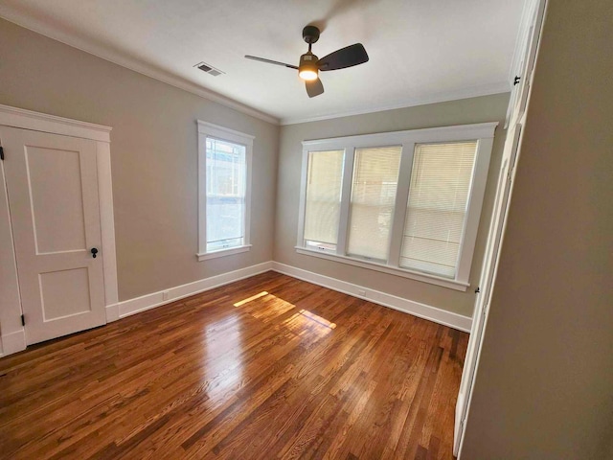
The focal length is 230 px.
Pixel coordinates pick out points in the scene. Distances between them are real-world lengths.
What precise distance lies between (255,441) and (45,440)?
126 centimetres

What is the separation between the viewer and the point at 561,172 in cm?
91

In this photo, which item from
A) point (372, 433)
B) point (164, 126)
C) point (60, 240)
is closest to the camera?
point (372, 433)

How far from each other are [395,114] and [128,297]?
13.6ft

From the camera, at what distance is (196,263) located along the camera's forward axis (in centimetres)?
344

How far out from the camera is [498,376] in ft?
3.52

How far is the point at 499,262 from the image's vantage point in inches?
40.2

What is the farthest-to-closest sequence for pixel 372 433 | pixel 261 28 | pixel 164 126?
pixel 164 126
pixel 261 28
pixel 372 433

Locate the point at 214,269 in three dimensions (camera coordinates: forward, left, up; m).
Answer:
(3.69, 1.48, -0.64)

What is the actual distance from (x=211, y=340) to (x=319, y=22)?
304 cm

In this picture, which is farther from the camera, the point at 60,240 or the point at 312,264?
the point at 312,264

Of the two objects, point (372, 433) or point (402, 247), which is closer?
point (372, 433)

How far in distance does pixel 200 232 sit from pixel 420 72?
338cm

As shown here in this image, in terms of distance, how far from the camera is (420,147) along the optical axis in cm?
299

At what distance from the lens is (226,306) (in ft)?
10.3

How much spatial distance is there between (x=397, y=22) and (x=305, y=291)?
3.35m

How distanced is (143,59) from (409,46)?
8.83ft

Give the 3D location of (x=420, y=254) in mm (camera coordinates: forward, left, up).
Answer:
(3123, -1555, -332)

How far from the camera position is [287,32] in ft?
6.27

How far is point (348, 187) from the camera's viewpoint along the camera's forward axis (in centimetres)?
362

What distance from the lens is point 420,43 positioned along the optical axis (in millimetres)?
1951

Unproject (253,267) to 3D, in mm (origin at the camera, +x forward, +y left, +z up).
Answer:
(4352, 1006, -716)

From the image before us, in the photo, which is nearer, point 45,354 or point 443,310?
point 45,354
